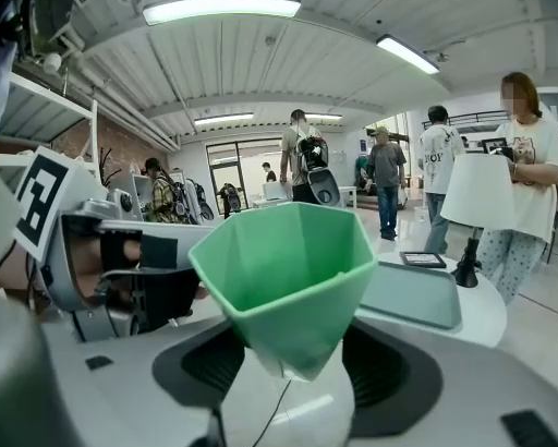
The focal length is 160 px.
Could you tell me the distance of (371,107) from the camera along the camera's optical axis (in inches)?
130.33

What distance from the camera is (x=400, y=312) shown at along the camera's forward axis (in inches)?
11.36

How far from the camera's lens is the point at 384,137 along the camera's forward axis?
1.873 meters

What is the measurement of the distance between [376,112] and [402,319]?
191.74 inches

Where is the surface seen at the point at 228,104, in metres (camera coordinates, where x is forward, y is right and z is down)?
(2.672, -0.953, -2.218)

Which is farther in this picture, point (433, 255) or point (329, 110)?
point (329, 110)

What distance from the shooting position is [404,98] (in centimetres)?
270.8

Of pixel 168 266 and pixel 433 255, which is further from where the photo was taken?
pixel 433 255

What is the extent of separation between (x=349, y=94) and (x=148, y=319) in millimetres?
4328

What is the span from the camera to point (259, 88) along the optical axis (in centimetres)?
260.0

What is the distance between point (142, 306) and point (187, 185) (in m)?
2.574

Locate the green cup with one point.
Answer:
(287,272)

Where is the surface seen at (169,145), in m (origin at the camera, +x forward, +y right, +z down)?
(3.511, -2.700, -1.943)

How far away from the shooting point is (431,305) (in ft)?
0.899

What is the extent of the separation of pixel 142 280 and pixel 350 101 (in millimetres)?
4545

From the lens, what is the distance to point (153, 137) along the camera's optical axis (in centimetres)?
282.4

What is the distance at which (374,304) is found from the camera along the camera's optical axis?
336 mm

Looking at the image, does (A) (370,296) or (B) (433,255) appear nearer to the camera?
(A) (370,296)
